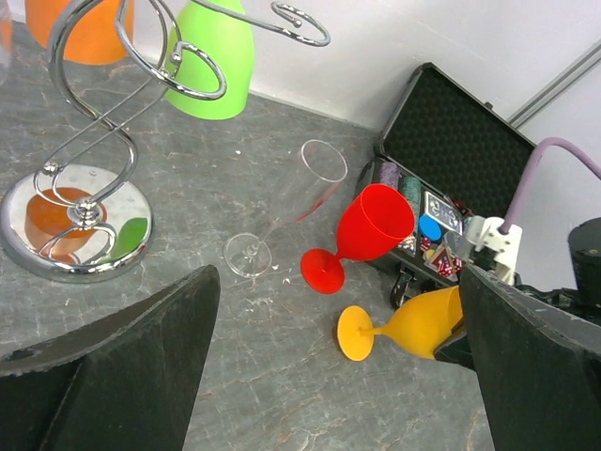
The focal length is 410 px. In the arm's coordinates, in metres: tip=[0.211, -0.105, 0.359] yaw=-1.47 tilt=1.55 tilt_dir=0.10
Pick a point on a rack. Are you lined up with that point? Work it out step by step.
Rack: pixel (57, 216)
Where the gripper would land if lowered vertically: (149, 442)
Gap right in the picture ≈ -0.152 m
Gap up in the picture ≈ 0.194 m
Picture right, in the arm's axes = (cos(yaw), sin(yaw)) = (cos(-1.47), sin(-1.47)) = (0.101, -0.995)
Picture up, in the arm's axes = (-sin(yaw), cos(yaw)) = (0.995, 0.101)
Move = gap right * picture right + gap up * picture up = -0.152 * (0.101, -0.995) + 0.194 * (0.995, 0.101) = (0.178, 0.171) m
New position = tip + move = (0.211, -0.105) + (0.178, 0.171) = (0.389, 0.066) m
Length of the move = sqrt(0.178^2 + 0.171^2) = 0.247 m
Lined up (within 0.02 m)? 0.247 >= 0.02, so no
